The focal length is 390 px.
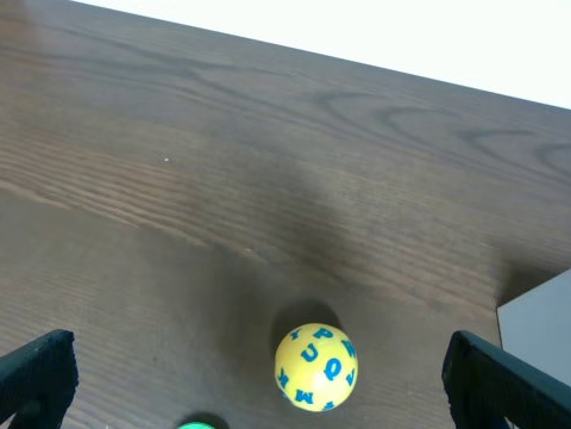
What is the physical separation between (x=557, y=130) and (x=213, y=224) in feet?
1.557

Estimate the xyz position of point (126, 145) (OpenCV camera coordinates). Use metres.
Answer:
(-0.190, -0.081, 0.447)

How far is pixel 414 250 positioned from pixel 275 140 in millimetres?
206

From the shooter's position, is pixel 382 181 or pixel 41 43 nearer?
pixel 382 181

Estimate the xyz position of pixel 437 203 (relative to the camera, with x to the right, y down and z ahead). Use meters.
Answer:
(0.172, -0.013, 0.455)

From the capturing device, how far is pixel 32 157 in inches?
16.63

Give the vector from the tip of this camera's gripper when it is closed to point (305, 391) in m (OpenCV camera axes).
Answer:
(0.022, 0.094, 0.186)

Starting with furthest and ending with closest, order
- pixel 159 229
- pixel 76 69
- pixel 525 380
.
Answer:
pixel 76 69 > pixel 159 229 > pixel 525 380

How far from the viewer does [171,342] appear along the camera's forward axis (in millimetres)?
338

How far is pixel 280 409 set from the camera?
0.322m

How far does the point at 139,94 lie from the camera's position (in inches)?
19.40

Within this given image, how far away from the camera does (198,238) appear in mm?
395

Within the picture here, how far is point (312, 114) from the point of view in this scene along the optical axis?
0.506 m

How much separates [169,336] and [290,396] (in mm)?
123

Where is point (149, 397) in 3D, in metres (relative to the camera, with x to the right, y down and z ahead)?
(-0.114, 0.153, 0.312)

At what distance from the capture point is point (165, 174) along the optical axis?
431 millimetres

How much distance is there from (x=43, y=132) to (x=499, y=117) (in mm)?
589

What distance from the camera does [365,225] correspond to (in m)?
0.427

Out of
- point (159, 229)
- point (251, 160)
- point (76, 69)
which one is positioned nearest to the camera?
point (159, 229)

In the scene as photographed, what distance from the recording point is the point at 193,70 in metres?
0.527

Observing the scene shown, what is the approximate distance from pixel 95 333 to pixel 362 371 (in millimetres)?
240

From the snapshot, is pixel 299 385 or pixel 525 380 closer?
pixel 525 380

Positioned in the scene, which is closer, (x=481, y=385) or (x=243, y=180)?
(x=481, y=385)

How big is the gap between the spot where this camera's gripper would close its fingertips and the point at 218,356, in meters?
0.264

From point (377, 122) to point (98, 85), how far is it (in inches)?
14.64

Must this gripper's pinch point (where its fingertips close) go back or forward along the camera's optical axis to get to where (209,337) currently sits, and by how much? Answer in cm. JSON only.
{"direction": "forward", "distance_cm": 25.0}

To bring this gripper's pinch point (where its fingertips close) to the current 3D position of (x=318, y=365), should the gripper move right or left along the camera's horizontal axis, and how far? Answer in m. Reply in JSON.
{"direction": "right", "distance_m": 0.032}
